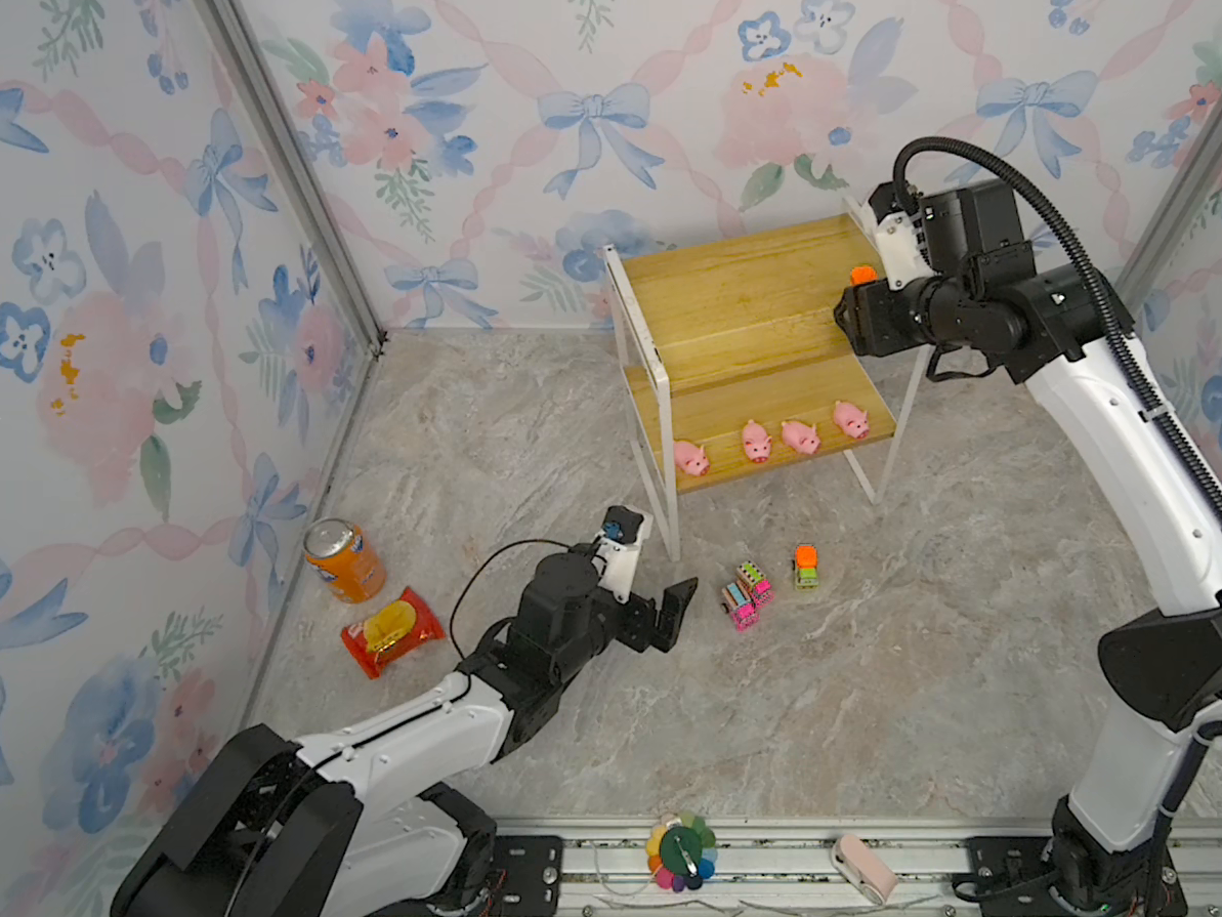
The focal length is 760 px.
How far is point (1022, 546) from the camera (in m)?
0.989
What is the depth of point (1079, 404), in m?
0.507
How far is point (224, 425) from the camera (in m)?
0.887
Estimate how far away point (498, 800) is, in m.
0.806
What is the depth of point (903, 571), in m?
0.971
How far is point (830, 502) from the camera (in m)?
1.033
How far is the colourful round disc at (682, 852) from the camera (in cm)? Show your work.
Opposite edges: (654, 880), (710, 825)
Actual size ≈ 7.4 cm
Size in the image = √((710 - 654)² + (880 - 825)²) = 78 px
Distance = focal length × actual size / size in the image = 760 × 7.4 / 78 = 72.1 cm
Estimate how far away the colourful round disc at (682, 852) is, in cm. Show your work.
Opposite edges: (654, 825), (710, 880)
Actual size ≈ 7.4 cm
Size in the image = √((710 - 654)² + (880 - 825)²) = 78 px
Distance = focal length × actual size / size in the image = 760 × 7.4 / 78 = 72.1 cm
